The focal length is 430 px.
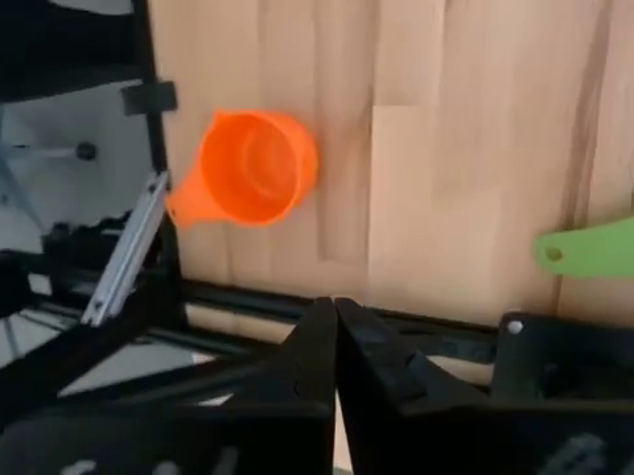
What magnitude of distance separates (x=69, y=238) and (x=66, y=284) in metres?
0.070

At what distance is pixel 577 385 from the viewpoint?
291mm

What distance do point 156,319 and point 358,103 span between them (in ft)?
0.858

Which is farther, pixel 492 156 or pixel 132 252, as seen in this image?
pixel 132 252

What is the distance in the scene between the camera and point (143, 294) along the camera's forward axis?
0.390 metres

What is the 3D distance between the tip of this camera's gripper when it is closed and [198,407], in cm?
7.6

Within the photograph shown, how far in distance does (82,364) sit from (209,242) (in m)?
0.152

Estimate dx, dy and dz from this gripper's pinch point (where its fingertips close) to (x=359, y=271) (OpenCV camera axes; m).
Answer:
(0.030, 0.009, 0.250)

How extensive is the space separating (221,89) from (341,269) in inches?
7.17

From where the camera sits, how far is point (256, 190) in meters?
0.351

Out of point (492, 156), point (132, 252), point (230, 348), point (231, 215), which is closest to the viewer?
point (492, 156)

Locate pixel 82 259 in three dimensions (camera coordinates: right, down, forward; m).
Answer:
(-0.269, 0.025, 0.475)

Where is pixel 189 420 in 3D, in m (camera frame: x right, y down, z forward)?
(-0.010, 0.015, 0.034)

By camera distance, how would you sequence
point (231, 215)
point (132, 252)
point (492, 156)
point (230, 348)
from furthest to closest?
point (230, 348), point (132, 252), point (231, 215), point (492, 156)

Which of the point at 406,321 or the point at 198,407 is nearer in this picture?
the point at 198,407

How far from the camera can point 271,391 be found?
0.061 meters

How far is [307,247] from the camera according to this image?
14.57 inches

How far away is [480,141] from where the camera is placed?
0.297 meters

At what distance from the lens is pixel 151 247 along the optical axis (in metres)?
0.409

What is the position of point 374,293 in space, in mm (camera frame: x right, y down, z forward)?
(47, 47, 360)

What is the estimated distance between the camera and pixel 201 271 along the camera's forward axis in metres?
0.422

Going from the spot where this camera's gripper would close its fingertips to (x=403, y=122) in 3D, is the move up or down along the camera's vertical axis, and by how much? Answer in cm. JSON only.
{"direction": "up", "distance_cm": 10.2}

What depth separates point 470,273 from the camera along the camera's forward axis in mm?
327

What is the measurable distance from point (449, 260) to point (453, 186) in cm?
5.7

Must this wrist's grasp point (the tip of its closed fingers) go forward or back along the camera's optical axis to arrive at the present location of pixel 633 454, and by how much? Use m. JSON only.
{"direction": "back", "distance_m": 0.072}

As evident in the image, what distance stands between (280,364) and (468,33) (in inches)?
11.01

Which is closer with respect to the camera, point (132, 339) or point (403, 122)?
point (403, 122)
